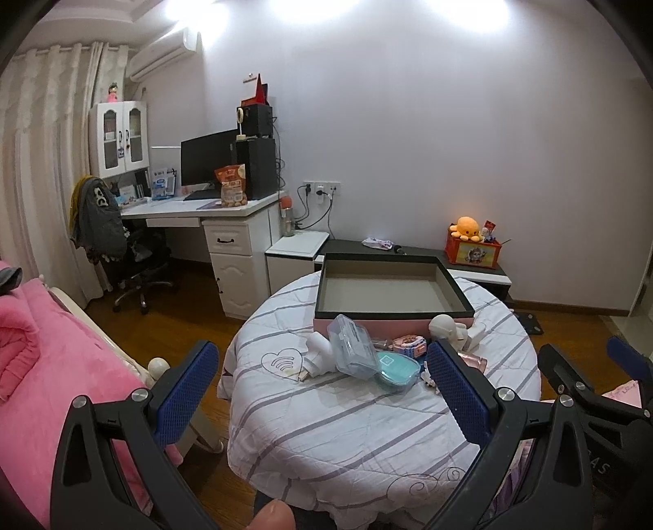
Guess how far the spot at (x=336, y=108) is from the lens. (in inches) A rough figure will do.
53 in
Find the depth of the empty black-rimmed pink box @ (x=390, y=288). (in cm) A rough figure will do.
56 cm
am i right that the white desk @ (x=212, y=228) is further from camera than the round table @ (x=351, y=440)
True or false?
True
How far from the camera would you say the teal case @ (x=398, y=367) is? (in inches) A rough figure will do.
13 in
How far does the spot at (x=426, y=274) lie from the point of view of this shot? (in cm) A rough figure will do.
60 cm
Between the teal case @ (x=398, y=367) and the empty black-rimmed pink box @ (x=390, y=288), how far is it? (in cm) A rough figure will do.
26 cm
